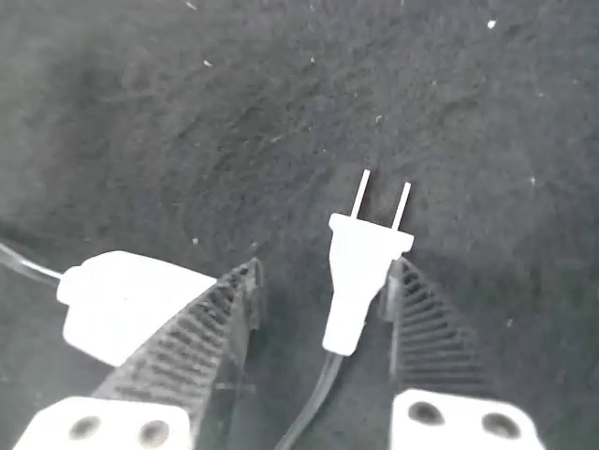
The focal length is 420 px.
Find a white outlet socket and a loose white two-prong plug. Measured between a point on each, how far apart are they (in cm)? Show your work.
White outlet socket: at (126, 304), depth ≈ 12.6 cm
Loose white two-prong plug: at (360, 272), depth ≈ 12.6 cm
Gap across the image ≈ 7.0 cm
Depth gap = 12.6 - 12.6 = 0.0 cm
Total distance = √(gap across the image² + depth gap²) = √(7.0² + 0.0²) = 7.0 cm
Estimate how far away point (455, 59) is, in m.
0.122
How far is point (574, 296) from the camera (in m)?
0.124
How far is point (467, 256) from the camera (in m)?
0.126
